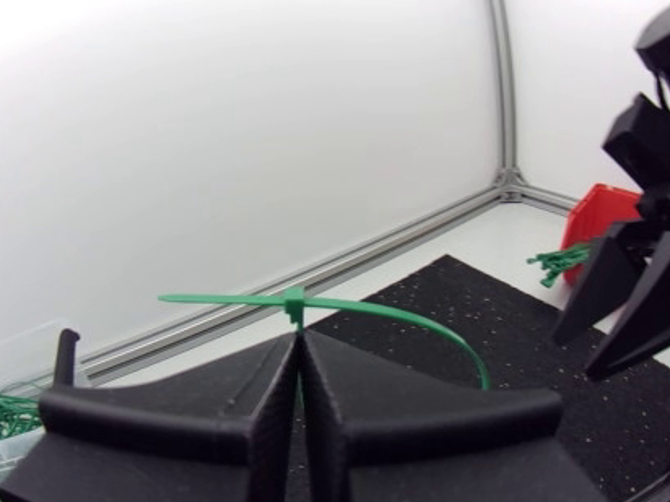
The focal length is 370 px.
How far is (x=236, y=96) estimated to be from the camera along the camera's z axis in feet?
1.636

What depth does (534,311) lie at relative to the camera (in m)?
0.488

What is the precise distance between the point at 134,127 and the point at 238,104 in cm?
15.8

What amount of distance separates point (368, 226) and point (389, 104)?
0.239 m

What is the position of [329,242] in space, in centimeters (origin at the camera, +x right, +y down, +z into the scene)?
(-1.0, -1.5, 67.9)

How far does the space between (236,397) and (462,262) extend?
63.1 cm

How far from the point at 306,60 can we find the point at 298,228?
284mm

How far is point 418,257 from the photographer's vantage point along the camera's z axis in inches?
27.72

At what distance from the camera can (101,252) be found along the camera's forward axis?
464 millimetres

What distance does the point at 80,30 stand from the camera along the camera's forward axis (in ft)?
1.110

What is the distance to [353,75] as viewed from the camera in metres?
0.589

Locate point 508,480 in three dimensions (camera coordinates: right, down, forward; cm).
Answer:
(2.3, 2.9, 3.7)

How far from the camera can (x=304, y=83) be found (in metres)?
0.548

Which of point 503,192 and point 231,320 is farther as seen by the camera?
point 503,192

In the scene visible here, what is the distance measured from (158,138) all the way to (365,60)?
0.375 meters

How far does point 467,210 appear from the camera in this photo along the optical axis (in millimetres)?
814

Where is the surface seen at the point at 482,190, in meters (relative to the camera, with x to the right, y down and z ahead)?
(0.373, -0.148, 0.870)

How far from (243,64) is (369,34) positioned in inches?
9.66

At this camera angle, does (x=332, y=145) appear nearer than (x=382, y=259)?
Yes

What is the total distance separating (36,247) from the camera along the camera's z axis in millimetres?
403

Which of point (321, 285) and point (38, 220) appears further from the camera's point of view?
point (321, 285)

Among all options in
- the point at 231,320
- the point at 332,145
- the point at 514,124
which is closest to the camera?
the point at 231,320

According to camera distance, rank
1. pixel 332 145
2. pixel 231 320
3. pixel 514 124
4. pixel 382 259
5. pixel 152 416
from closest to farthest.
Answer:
1. pixel 152 416
2. pixel 231 320
3. pixel 332 145
4. pixel 382 259
5. pixel 514 124
